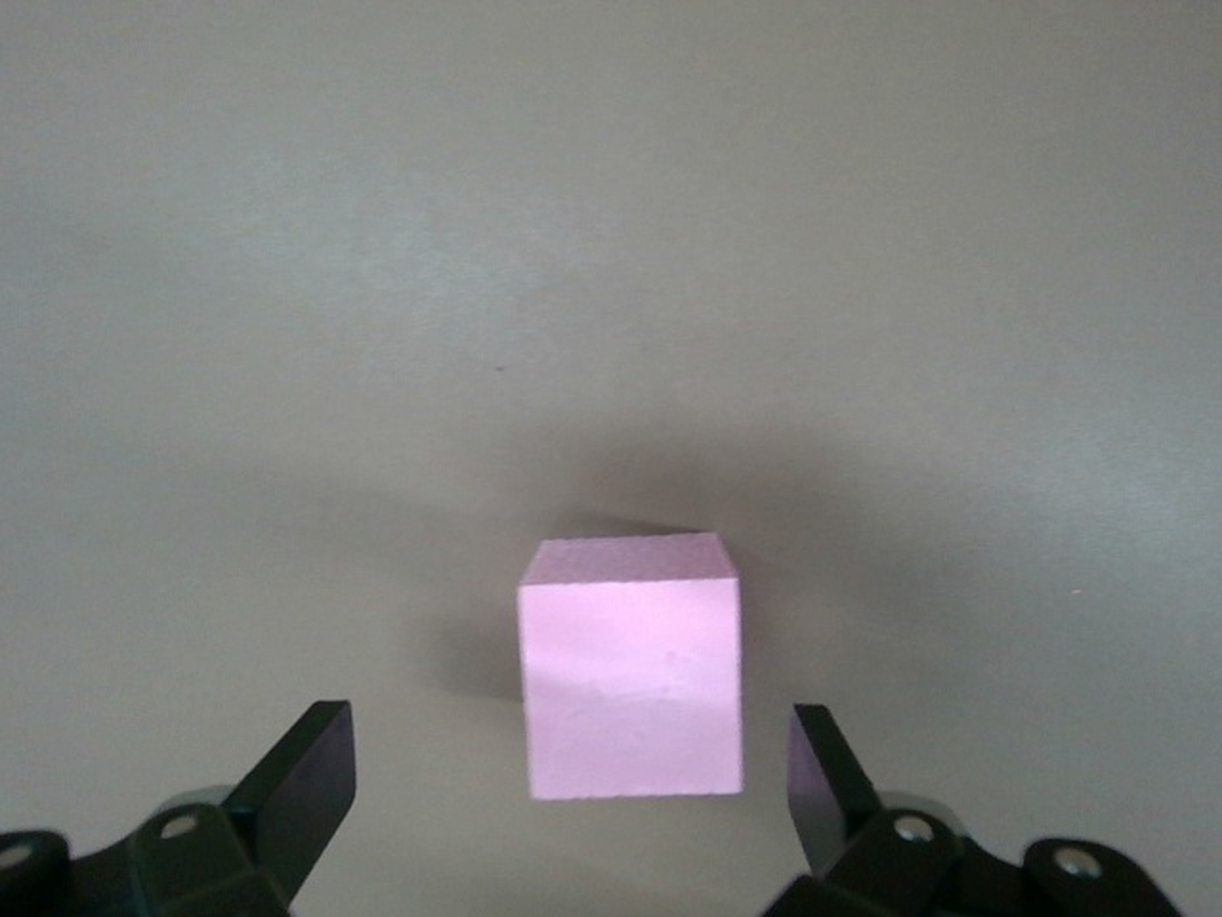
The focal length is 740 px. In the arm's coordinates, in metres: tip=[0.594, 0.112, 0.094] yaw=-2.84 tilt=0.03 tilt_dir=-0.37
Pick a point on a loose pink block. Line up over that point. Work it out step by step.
Loose pink block: at (631, 667)
Going straight down, the gripper lands at: (583, 680)
Error right in the image ≈ 0.014 m
Error up in the image ≈ 0.003 m
Image right, in the arm's axes = (cos(yaw), sin(yaw)) = (cos(-2.84), sin(-2.84)) = (-0.955, -0.297)
Image up, in the arm's axes = (-sin(yaw), cos(yaw)) = (0.297, -0.955)
Move = error right × image right + error up × image up = 0.014 × (-0.955, -0.297) + 0.003 × (0.297, -0.955) = (-0.012, -0.007) m
Target = tip + move = (0.594, 0.112) + (-0.012, -0.007) = (0.582, 0.105) m
Length of the move = √((-0.012)² + (-0.007)²) = 0.014 m
Lined up before moving (within 0.02 m)? 0.014 < 0.02, so yes
